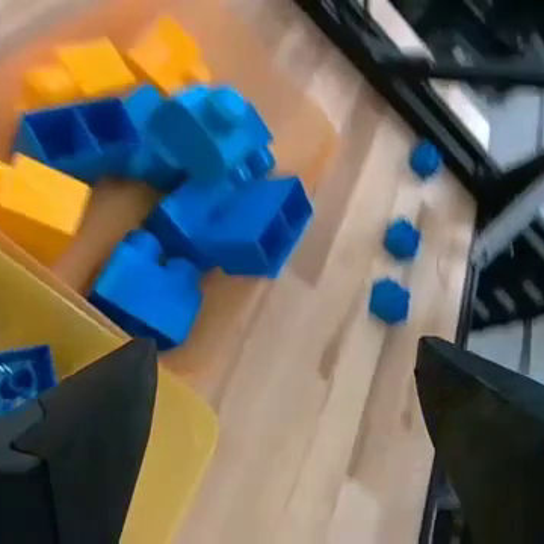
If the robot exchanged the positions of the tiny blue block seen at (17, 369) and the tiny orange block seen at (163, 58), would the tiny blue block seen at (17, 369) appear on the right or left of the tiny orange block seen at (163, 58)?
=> right
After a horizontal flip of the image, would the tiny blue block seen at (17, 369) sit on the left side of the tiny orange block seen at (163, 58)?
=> no
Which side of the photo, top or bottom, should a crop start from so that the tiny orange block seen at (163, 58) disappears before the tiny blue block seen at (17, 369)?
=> top
